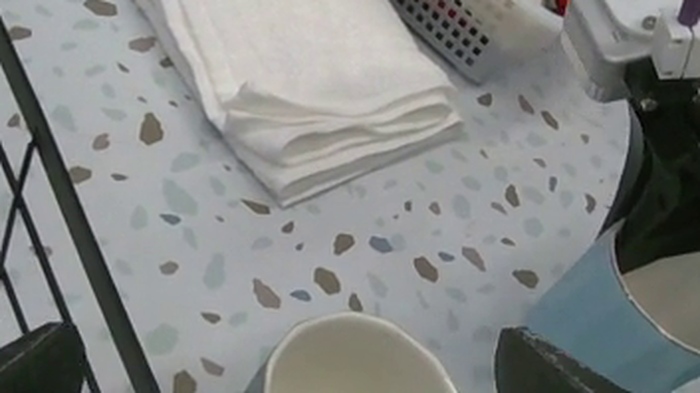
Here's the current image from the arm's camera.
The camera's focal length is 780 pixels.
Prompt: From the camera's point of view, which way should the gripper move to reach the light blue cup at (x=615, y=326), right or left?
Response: right

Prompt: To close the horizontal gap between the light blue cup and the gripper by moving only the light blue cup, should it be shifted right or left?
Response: left

